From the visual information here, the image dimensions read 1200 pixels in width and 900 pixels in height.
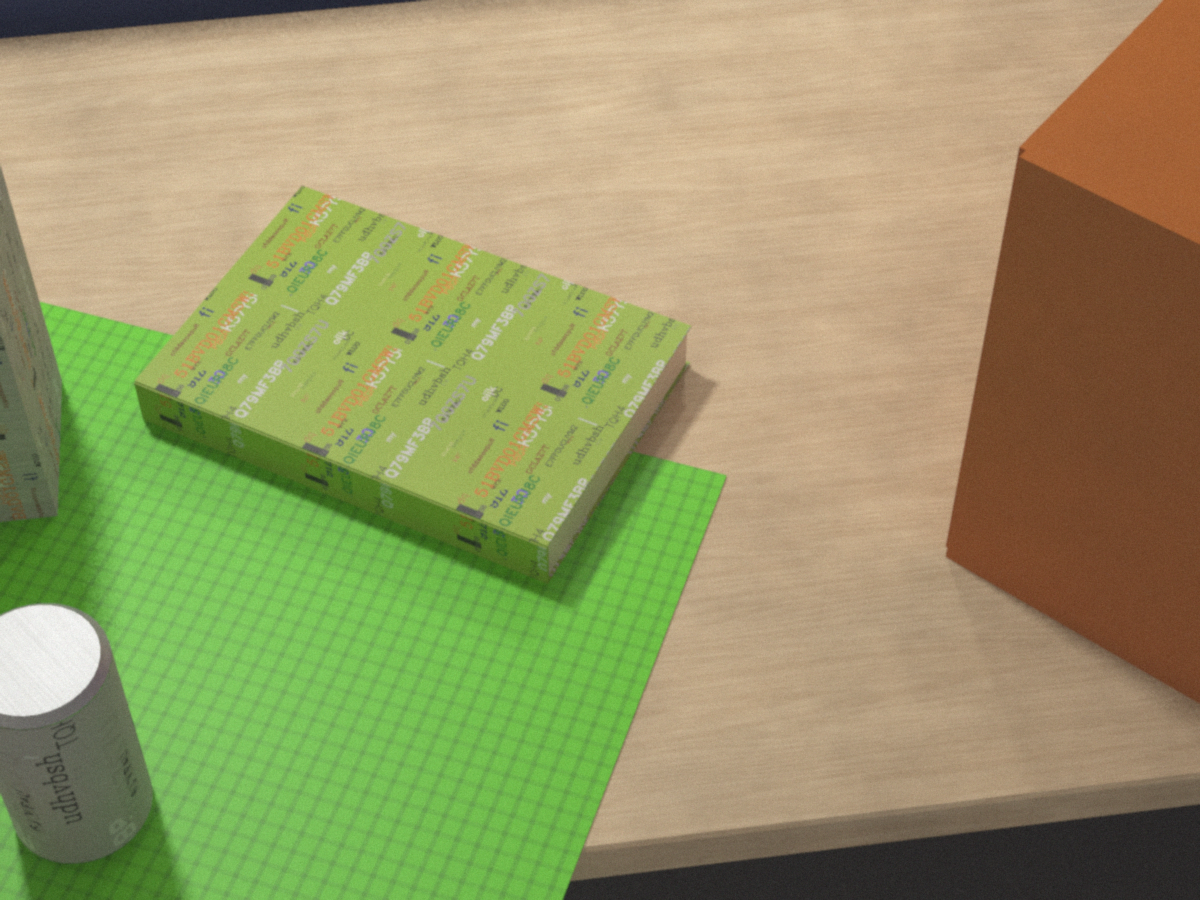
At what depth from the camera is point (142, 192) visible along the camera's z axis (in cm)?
133.2

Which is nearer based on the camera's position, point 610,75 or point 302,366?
point 302,366

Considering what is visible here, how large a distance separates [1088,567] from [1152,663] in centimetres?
6.1

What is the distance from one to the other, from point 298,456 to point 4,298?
174 millimetres

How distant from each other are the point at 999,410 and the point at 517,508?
0.249 m

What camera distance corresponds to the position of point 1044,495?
42.14 inches

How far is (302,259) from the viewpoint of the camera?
1.251m

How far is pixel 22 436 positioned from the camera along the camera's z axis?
1.121 m

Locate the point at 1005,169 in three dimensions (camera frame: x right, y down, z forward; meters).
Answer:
(0.243, -0.168, 1.341)

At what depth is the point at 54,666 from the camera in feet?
3.160

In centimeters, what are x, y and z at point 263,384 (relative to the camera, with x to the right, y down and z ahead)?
(-17.9, -3.5, 119.0)

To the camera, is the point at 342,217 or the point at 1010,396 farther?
the point at 342,217

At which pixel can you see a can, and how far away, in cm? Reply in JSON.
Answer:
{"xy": [67, 737], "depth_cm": 96.0}

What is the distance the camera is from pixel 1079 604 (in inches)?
43.54

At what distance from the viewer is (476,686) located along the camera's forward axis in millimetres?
1102

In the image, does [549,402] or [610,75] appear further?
[610,75]

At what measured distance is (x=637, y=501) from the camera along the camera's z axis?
1.176 m

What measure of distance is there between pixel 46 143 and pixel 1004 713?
0.677m
